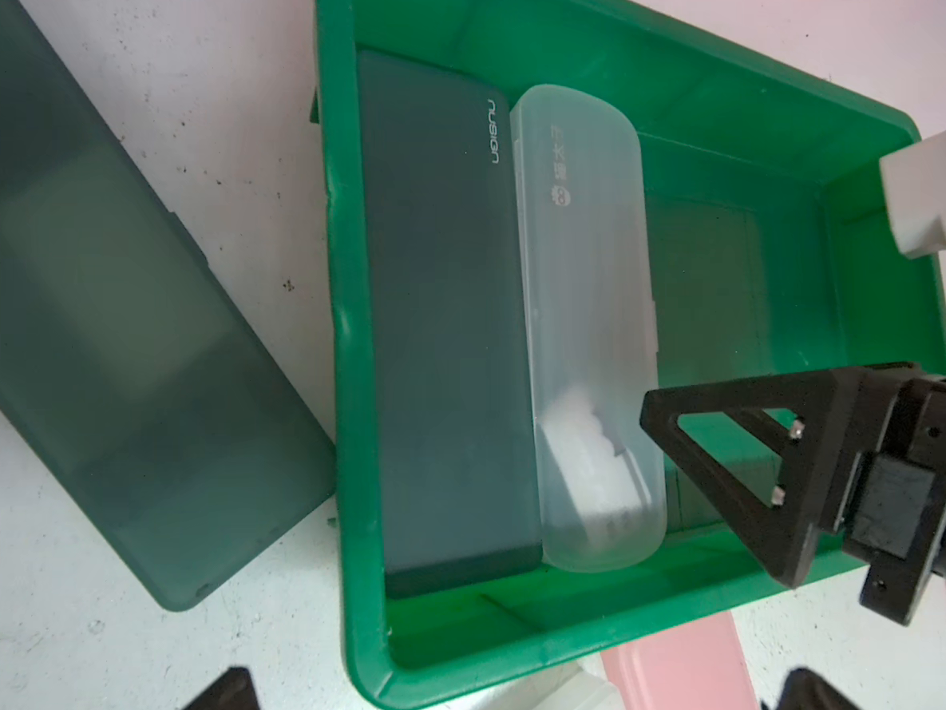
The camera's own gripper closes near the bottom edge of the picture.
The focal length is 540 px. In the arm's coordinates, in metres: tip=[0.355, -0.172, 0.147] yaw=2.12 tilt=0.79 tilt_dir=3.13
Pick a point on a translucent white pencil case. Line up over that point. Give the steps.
Translucent white pencil case: pixel (583, 324)
Spot straight below the gripper: (398, 621)
Offset right in the image ≈ 0.094 m
Offset up in the image ≈ 0.108 m
Image right, in the arm's axes = (cos(yaw), sin(yaw)) = (cos(2.12), sin(2.12)) = (-0.522, 0.853)
Image up, in the arm's axes = (-sin(yaw), cos(yaw)) = (-0.853, -0.522)
Move = offset right * image right + offset up * image up = 0.094 * (-0.522, 0.853) + 0.108 * (-0.853, -0.522) = (-0.141, 0.024) m
Target = tip + move = (0.355, -0.172) + (-0.141, 0.024) = (0.214, -0.148) m
Length of the move = sqrt((-0.141)^2 + 0.024^2) = 0.143 m
Lined up to begin with (within 0.02 m)? 0.143 >= 0.02, so no
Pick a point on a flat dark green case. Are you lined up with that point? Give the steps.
Flat dark green case: pixel (19, 255)
Spot straight below the gripper: (398, 621)
Offset right in the image ≈ -0.106 m
Offset up in the image ≈ 0.100 m
Image right, in the arm's axes = (cos(yaw), sin(yaw)) = (cos(2.12), sin(2.12)) = (-0.522, 0.853)
Image up, in the arm's axes = (-sin(yaw), cos(yaw)) = (-0.853, -0.522)
Move = offset right * image right + offset up * image up = -0.106 * (-0.522, 0.853) + 0.100 * (-0.853, -0.522) = (-0.030, -0.143) m
Target = tip + move = (0.355, -0.172) + (-0.030, -0.143) = (0.325, -0.315) m
Length of the move = sqrt((-0.030)^2 + (-0.143)^2) = 0.146 m
Lined up (within 0.02 m)? 0.146 >= 0.02, so no
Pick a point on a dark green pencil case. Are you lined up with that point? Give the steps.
Dark green pencil case: pixel (442, 324)
Spot straight below the gripper: (398, 621)
Offset right in the image ≈ 0.023 m
Offset up in the image ≈ 0.097 m
Image right, in the arm's axes = (cos(yaw), sin(yaw)) = (cos(2.12), sin(2.12)) = (-0.522, 0.853)
Image up, in the arm's axes = (-sin(yaw), cos(yaw)) = (-0.853, -0.522)
Move = offset right * image right + offset up * image up = 0.023 * (-0.522, 0.853) + 0.097 * (-0.853, -0.522) = (-0.095, -0.031) m
Target = tip + move = (0.355, -0.172) + (-0.095, -0.031) = (0.260, -0.203) m
Length of the move = sqrt((-0.095)^2 + (-0.031)^2) = 0.100 m
Lined up (within 0.02 m)? 0.100 >= 0.02, so no
